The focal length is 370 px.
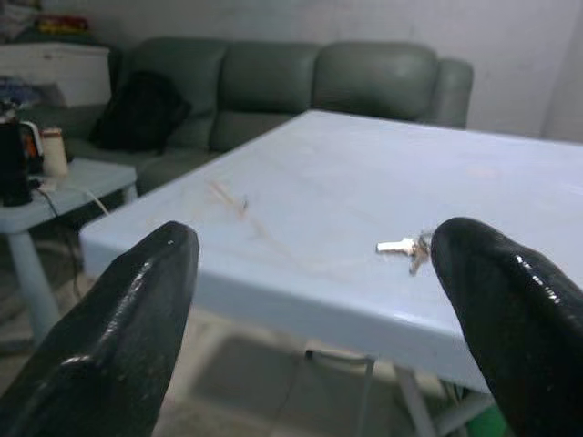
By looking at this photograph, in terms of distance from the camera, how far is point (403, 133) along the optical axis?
79.2cm

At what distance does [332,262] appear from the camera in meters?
0.281

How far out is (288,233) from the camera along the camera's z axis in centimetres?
32.3

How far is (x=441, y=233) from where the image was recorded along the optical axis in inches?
3.93

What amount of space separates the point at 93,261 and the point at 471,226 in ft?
0.961

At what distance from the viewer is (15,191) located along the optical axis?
0.965 metres

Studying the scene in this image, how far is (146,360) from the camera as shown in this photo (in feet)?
0.220

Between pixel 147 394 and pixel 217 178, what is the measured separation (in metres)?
0.390

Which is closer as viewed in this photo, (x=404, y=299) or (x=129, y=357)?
(x=129, y=357)

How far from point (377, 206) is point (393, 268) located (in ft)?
0.428

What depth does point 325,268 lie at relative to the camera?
27.3 cm

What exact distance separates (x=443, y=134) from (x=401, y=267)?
0.620 meters

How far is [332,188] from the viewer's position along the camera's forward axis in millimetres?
443

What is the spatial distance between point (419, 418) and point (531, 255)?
535mm

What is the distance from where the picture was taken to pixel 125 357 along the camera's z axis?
0.060 metres

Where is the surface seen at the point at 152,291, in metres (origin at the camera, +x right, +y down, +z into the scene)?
(-0.026, 0.015, 0.070)

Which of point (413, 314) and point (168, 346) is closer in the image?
point (168, 346)

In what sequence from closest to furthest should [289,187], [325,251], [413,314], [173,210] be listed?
1. [413,314]
2. [325,251]
3. [173,210]
4. [289,187]

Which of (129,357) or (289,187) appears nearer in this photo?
(129,357)

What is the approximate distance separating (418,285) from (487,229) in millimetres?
183

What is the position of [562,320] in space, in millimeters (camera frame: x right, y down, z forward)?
(44, 17, 60)

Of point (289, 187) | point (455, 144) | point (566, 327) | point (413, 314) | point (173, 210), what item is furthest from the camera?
point (455, 144)

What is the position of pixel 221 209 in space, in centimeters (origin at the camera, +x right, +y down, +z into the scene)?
(-6.8, -0.4, 36.3)
